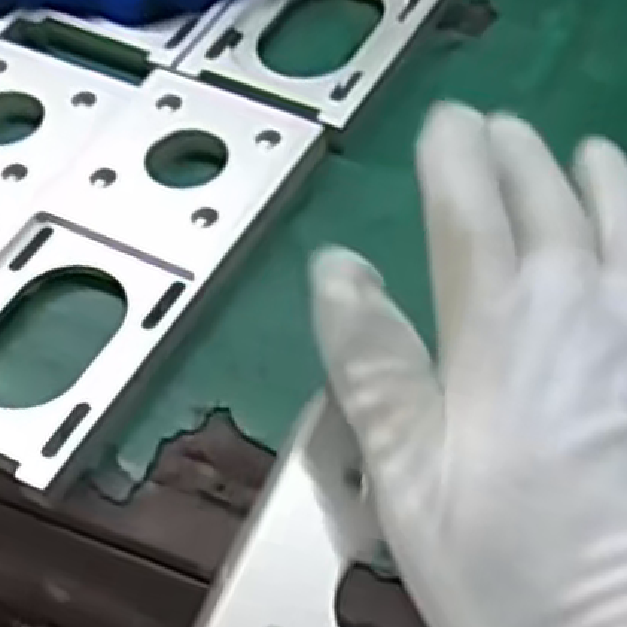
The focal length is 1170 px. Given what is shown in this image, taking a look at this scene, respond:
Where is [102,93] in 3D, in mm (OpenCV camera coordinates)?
(-91, -94, 509)

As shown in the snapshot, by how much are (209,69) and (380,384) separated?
264mm

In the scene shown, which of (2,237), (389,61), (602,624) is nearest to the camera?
(602,624)

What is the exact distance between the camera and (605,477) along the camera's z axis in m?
0.290

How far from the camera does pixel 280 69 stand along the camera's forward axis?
1.710 feet

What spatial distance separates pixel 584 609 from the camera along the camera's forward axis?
273 mm

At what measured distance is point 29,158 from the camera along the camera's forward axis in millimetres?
489

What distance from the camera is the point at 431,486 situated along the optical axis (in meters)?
0.283

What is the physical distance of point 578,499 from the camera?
28.4cm

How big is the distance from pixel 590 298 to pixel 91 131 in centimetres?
25.1

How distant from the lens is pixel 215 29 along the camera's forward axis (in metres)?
0.531

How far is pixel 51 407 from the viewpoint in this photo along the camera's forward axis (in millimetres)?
422

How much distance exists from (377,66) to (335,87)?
22 mm

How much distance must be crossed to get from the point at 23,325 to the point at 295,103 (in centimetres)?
14.9

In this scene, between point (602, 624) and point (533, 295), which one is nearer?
point (602, 624)

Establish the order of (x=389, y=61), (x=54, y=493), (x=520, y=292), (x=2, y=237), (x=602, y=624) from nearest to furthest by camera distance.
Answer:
(x=602, y=624)
(x=520, y=292)
(x=54, y=493)
(x=2, y=237)
(x=389, y=61)

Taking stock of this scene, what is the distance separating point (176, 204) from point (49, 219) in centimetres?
5.1

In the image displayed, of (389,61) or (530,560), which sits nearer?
(530,560)

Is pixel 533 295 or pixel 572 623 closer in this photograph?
pixel 572 623

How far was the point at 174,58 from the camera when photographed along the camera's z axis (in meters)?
0.521

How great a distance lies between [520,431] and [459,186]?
0.074 m

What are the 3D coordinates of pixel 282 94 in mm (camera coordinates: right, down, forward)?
(-13, -93, 505)

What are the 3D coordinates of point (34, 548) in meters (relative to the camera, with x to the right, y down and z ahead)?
(-0.129, 0.109, 0.534)
